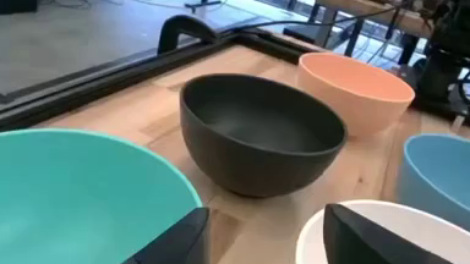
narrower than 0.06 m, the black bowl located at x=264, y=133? no
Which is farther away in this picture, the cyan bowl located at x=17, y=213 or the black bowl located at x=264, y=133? That would be the black bowl.
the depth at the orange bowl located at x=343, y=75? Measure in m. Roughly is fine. I'd say 0.57 m.
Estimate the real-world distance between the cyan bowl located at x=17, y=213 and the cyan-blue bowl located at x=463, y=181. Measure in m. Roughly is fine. Roughly 0.40 m in a straight line.
